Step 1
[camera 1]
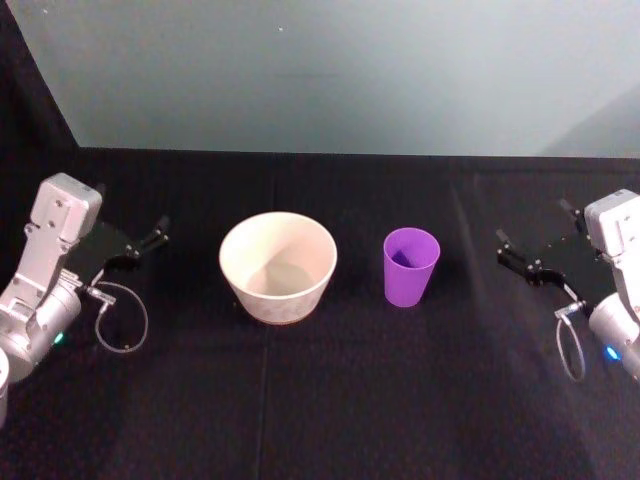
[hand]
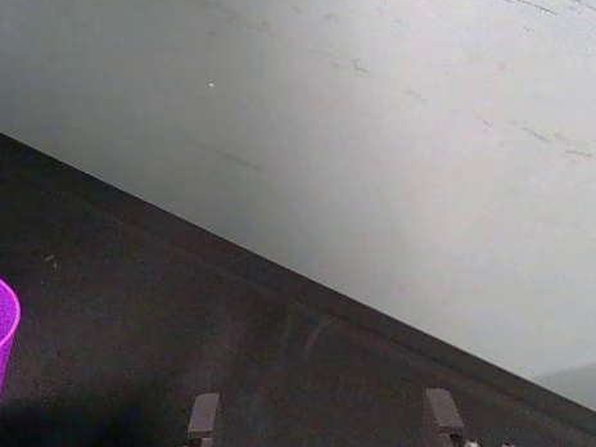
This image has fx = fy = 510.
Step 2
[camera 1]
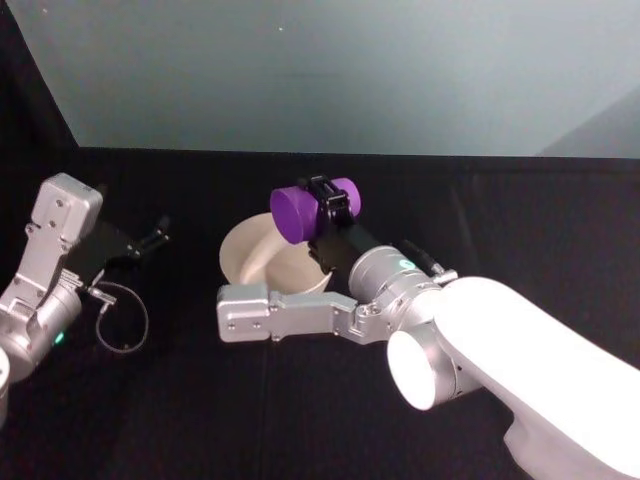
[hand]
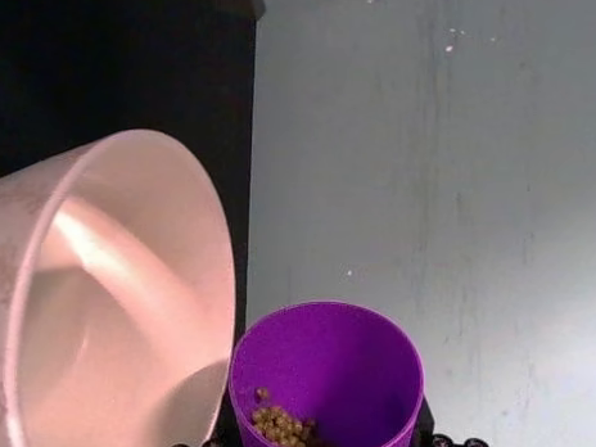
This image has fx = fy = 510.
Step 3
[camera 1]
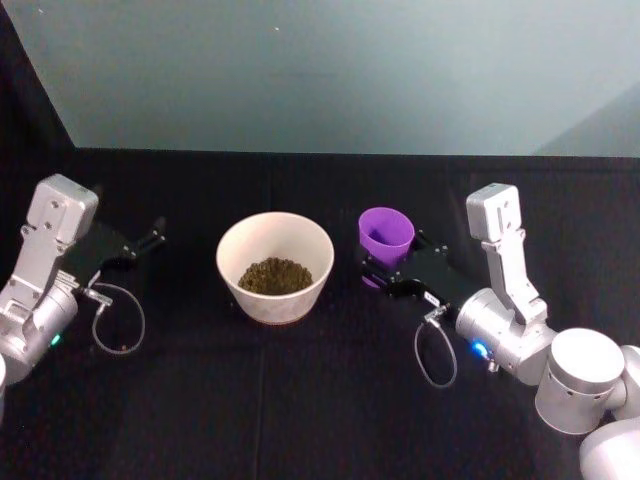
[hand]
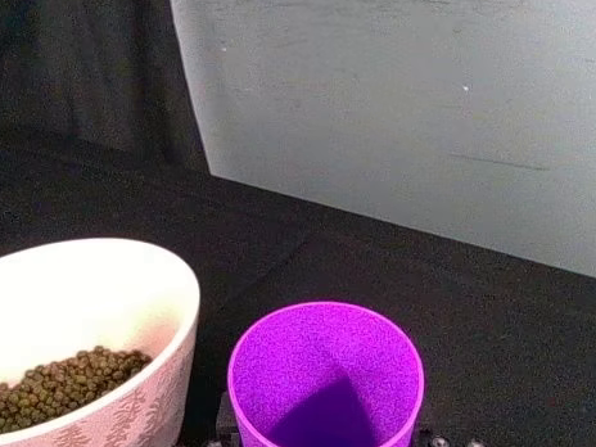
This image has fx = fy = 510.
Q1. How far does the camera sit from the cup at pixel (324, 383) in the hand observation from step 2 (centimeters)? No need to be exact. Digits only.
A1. 17

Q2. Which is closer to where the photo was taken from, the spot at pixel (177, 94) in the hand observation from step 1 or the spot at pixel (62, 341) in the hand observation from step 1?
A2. spot at pixel (62, 341) in the hand observation from step 1

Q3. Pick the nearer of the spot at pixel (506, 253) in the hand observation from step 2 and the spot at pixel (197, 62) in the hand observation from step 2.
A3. spot at pixel (197, 62) in the hand observation from step 2

